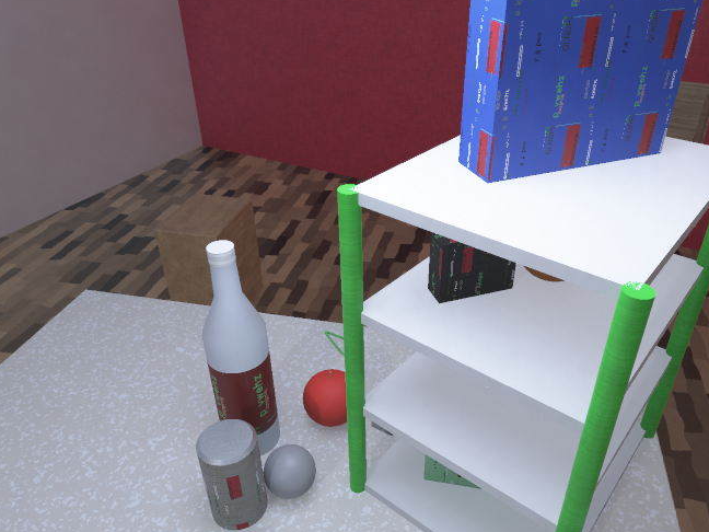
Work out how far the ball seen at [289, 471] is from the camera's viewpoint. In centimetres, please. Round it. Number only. 69
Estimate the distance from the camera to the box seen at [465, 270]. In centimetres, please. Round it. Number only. 58
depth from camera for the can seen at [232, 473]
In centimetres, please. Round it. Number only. 63
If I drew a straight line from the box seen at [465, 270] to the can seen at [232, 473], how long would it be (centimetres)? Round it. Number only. 33
